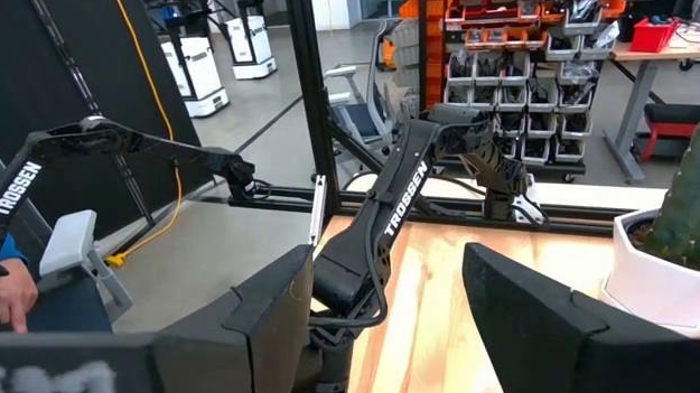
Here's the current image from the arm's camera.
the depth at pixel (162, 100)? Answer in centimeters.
226.1 centimeters.

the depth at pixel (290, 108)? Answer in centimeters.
394.6 centimeters.

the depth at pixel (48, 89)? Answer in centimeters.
179.9 centimeters.

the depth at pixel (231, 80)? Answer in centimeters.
515.8 centimeters.

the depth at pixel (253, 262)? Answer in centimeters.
196.1 centimeters.

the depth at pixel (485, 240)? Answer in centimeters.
71.8 centimeters.

